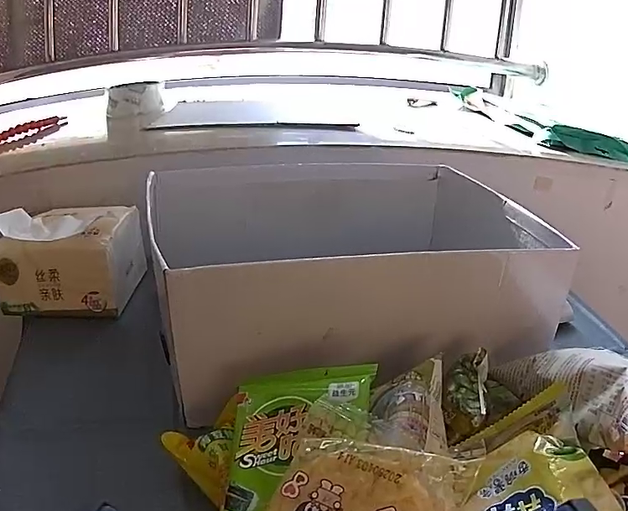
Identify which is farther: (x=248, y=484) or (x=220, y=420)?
(x=220, y=420)

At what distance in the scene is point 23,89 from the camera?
3.058ft

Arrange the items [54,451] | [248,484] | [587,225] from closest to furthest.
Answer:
[248,484], [54,451], [587,225]

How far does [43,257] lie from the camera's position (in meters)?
0.420

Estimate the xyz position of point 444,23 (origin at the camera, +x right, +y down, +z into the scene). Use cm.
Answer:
(25.3, -48.2, 95.3)

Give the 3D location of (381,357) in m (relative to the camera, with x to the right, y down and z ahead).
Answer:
(0.045, 0.069, 0.343)

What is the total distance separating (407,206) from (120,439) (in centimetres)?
34.8

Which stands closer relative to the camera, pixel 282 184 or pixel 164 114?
pixel 282 184

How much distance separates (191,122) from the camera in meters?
0.655

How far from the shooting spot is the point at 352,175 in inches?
19.42

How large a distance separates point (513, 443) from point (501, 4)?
1060 millimetres

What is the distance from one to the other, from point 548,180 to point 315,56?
1.796 ft

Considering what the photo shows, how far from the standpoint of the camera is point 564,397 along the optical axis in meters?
0.255

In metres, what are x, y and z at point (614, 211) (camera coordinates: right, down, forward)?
(0.446, -0.084, 0.685)

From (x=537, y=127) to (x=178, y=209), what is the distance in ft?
1.824

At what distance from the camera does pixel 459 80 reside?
1145 mm

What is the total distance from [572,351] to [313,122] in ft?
1.514

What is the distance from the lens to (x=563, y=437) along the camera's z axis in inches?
9.43

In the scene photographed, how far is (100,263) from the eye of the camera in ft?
1.394

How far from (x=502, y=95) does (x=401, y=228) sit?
818 millimetres

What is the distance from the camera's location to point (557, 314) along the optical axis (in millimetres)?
363

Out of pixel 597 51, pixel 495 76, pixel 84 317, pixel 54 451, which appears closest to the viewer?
pixel 54 451

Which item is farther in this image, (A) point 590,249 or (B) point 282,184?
(A) point 590,249
